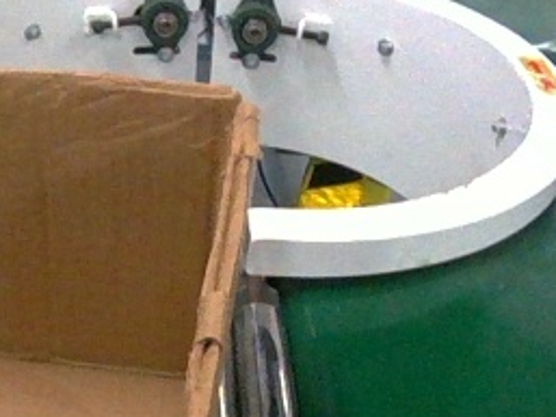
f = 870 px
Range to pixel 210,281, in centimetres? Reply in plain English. From where the picture was taken, pixel 210,281 is about 31.0 cm away.
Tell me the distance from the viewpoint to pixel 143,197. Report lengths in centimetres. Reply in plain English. Pixel 143,197 lies at roughly 45.3 cm from the camera.
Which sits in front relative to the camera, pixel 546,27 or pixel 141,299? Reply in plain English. Of pixel 141,299 and pixel 546,27, the one nearer the lens is pixel 141,299.
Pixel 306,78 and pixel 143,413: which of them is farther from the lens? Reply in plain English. Between pixel 306,78 and pixel 143,413, the more distant from the lens is pixel 306,78.
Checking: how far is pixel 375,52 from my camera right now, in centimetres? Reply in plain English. The camera is separated from pixel 375,52 by 105.0 cm.
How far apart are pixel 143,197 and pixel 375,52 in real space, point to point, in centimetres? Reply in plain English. The 3D distance between pixel 143,197 and pixel 375,52 comes to 64.6 cm.
